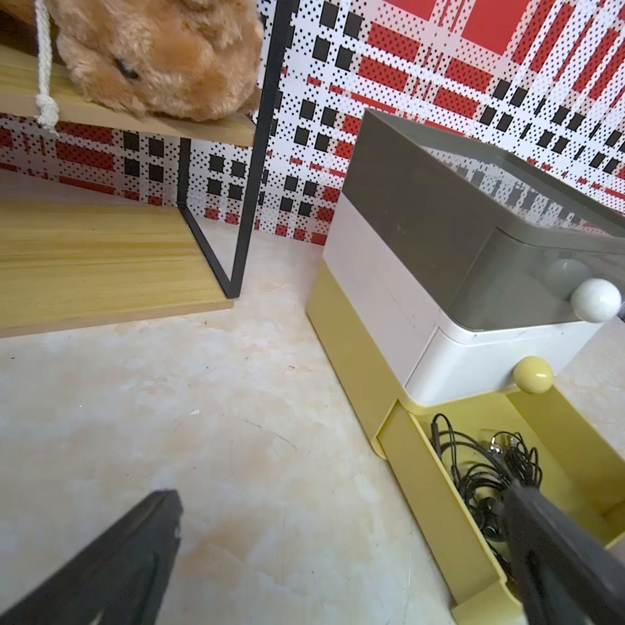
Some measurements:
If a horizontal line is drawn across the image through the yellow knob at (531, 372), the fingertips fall below it.
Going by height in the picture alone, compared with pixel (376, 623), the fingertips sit higher.
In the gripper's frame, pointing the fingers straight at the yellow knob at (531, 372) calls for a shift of 15.0 centimeters right and 7.8 centimeters down.
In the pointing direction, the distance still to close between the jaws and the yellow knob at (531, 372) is 16.2 centimeters.
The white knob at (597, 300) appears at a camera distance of 23.5 centimeters.
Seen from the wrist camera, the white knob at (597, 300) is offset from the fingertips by 17.2 centimeters right.
